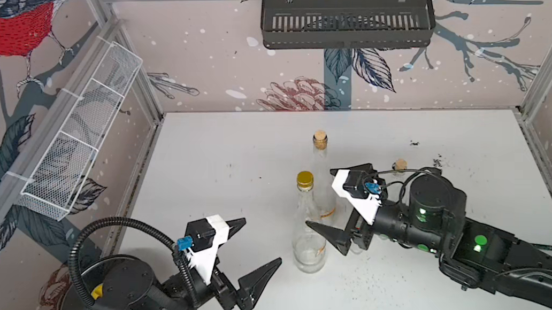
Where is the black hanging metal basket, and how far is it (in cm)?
(290, 20), 95.2 cm
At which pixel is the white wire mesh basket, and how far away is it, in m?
(50, 193), 0.728 m
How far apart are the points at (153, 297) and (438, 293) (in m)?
0.642
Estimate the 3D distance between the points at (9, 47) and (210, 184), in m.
0.532
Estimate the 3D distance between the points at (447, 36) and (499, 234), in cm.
70.4
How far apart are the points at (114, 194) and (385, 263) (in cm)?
77.2
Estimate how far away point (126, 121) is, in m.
1.130
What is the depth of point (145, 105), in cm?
120.8
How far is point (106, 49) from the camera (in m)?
0.908
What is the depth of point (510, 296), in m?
0.499
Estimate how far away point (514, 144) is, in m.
1.160
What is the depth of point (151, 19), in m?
1.024
